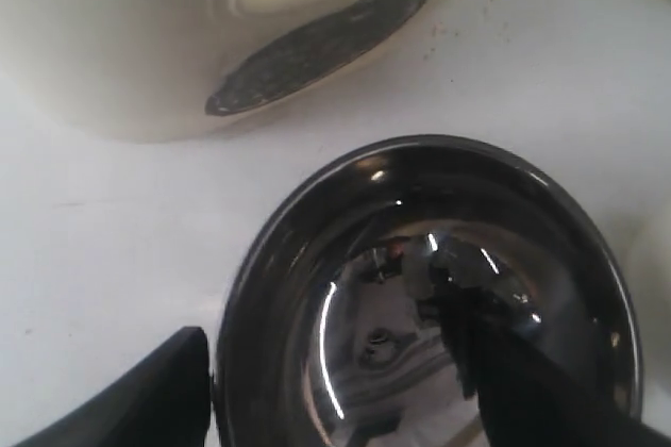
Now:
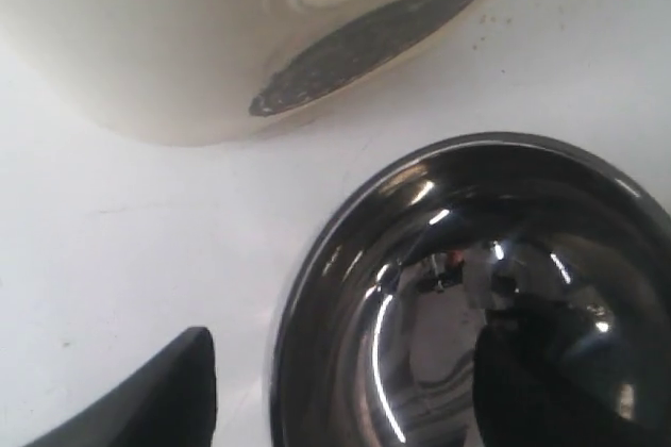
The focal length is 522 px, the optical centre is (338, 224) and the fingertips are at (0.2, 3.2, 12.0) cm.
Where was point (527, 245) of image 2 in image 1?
[459, 239]
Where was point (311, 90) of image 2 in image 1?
[266, 93]
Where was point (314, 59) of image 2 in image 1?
[264, 62]
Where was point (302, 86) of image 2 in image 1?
[256, 88]
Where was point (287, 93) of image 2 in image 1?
[242, 94]
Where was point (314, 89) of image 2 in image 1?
[269, 92]
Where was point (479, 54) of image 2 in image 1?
[429, 63]
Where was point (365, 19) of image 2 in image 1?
[309, 27]
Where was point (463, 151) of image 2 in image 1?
[401, 151]
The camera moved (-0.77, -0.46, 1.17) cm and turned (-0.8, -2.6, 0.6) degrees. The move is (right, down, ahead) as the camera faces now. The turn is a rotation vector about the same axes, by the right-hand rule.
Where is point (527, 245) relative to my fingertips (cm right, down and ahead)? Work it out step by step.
Match in image 1: (459, 239)
Lens distortion: small
With the camera's turn undone = (459, 239) rotated by (0.8, 2.6, -0.6) degrees = (484, 230)
Disparity in x = 484 - 527 = -43 px
Pixels from centre = 484 - 338 = 146 px
Depth = (focal length · move right - pixels from centre · move ahead) / disparity = (522 · (-0.77) - 146 · 1.17) / (-43) = (-401.94 - 170.82) / (-43) = -572.76 / (-43) = 13.3 cm
Right of the camera = (x - centre x) · depth / focal length = (527 - 338) · 13.3 / 522 = 4.8 cm
Down from the camera = (y - centre y) · depth / focal length = (245 - 224) · 13.3 / 522 = 0.5 cm
Offset = (right, down, depth) - fingertips = (4.8, 0.5, 13.3) - (0.2, 3.2, 12.0) = (4.6, -2.7, 1.3) cm
Between the fingers? no
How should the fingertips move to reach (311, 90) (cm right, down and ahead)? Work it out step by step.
Match in image 1: (266, 93)
Lens distortion: small
With the camera's turn undone = (266, 93) rotated by (0.8, 2.6, -0.6) degrees = (288, 87)
Disparity in x = 288 - 311 = -23 px
Pixels from centre = 288 - 338 = -50 px
Depth = (focal length · move right - pixels from centre · move ahead) / disparity = (522 · (-0.77) - (-50) · 1.17) / (-23) = (-401.94 - (-58.5)) / (-23) = -343.44 / (-23) = 14.9 cm
Right of the camera = (x - centre x) · depth / focal length = (311 - 338) · 14.9 / 522 = -0.8 cm
Down from the camera = (y - centre y) · depth / focal length = (90 - 224) · 14.9 / 522 = -3.8 cm
Offset = (right, down, depth) - fingertips = (-0.8, -3.8, 14.9) - (0.2, 3.2, 12.0) = (-1.0, -7.0, 2.9) cm
Between the fingers? no
